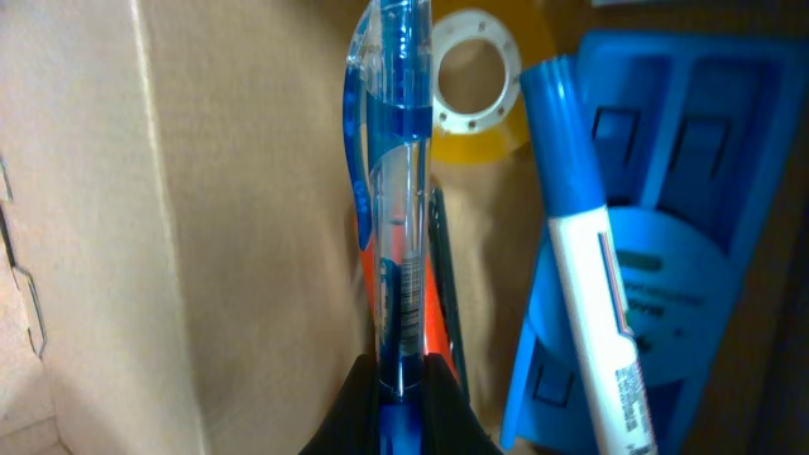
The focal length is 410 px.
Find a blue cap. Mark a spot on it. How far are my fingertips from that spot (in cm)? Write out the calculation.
Where the fingertips would meet: pixel (401, 374), depth ≈ 9.5 cm
Blue cap: pixel (560, 138), depth ≈ 10.3 cm
Ahead = object depth - fingertip depth = 10.3 - 9.5 = 0.8 cm
Right of the fingertips ≈ 4.0 cm
Down from the fingertips ≈ -5.6 cm
Distance = sqrt(ahead^2 + right^2 + down^2) = sqrt(0.8^2 + 4.0^2 + (-5.6)^2) = 6.9 cm
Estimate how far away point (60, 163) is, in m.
0.105
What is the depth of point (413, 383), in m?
0.080
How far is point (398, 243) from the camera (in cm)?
7.4
